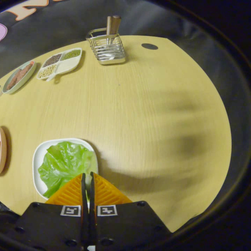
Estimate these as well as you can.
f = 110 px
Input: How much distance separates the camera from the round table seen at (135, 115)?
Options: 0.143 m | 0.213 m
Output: 0.213 m
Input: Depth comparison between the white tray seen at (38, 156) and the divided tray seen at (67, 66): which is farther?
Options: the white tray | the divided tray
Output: the divided tray
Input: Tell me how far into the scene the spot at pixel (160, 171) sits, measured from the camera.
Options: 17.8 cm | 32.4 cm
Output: 17.8 cm
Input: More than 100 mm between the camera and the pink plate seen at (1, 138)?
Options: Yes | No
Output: Yes
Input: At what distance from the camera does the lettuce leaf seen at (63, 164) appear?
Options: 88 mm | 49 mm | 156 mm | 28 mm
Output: 156 mm
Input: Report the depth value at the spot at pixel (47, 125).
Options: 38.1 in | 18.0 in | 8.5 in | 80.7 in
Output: 8.5 in
